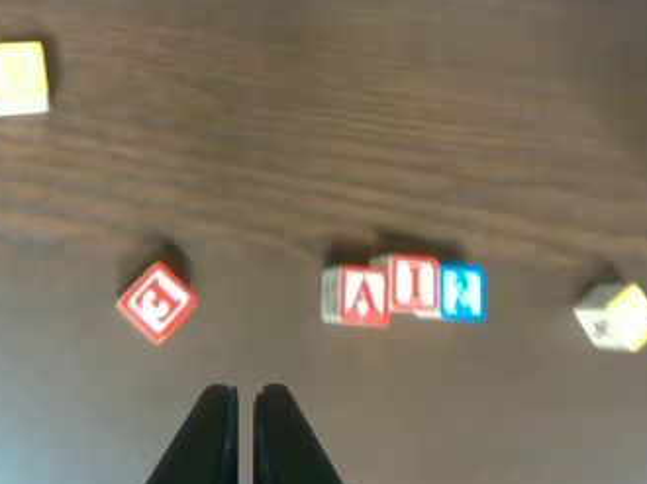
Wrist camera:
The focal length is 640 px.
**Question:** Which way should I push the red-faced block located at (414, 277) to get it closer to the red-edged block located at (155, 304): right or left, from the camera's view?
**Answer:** Left.

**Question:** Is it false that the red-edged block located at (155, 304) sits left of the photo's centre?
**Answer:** No.

